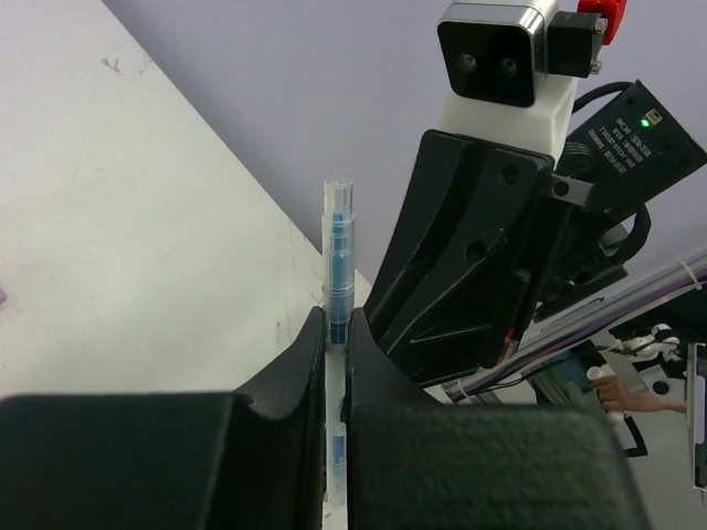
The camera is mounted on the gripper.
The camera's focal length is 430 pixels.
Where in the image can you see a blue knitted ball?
Blue knitted ball not visible.
